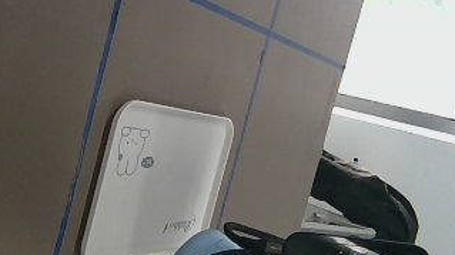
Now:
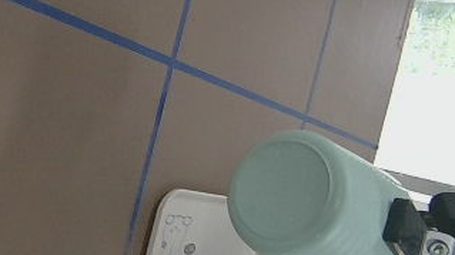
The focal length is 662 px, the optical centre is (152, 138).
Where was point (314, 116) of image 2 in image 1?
[278, 32]
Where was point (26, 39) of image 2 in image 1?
out of view
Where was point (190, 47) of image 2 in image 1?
out of view
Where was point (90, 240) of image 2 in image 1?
[40, 149]
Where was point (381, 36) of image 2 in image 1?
out of view
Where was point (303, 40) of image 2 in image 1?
out of view
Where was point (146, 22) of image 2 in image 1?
out of view
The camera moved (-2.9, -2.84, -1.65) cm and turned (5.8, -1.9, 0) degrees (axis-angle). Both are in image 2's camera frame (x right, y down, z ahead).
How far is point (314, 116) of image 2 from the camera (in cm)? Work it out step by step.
In image 1: (278, 32)
Lens distortion: small
Corrected for the turn = (278, 32) rotated by (-5.8, 1.9, 0) degrees = (299, 99)
Shift in y = 99 - 116 = -17 px
Pixels from centre = 99 - 138 = -39 px
Depth = (focal length · move down - pixels from centre · move ahead) / shift = (662 · (-2.84) - (-39) · (-1.65)) / (-17) = (-1880.08 - 64.35) / (-17) = -1944.43 / (-17) = 114.4 cm
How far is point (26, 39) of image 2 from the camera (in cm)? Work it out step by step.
In image 1: out of view, so can't triangulate
Depth ≈ 60.1 cm
